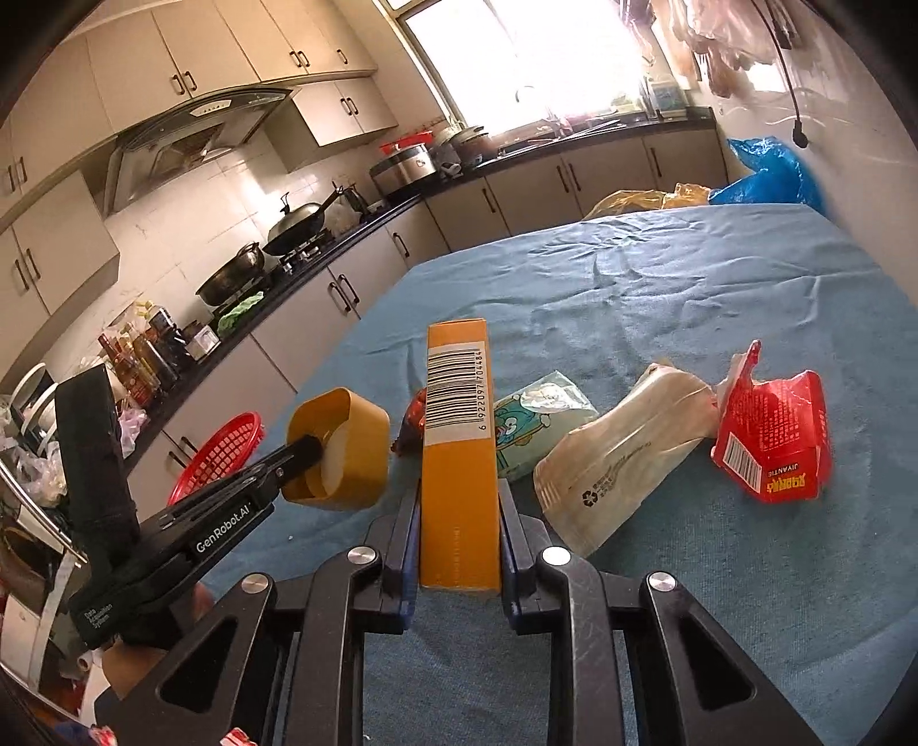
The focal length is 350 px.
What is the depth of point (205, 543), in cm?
10.3
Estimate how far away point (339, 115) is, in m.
1.36
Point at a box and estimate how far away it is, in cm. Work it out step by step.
Position in the image: (460, 514)
Opposite edges: (422, 454), (495, 454)
Apparent size = 495 - 422 = 73 px
Real size ≈ 2.2 cm
Distance from the camera = focal length · real size / apparent size = 350 · 2.2 / 73 = 10.5 cm
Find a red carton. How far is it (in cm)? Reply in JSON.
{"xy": [753, 423], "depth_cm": 12.2}
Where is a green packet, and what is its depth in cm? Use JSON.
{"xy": [537, 415], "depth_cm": 18.7}
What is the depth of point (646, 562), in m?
0.12
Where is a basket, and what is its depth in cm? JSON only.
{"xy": [230, 446], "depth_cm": 47.1}
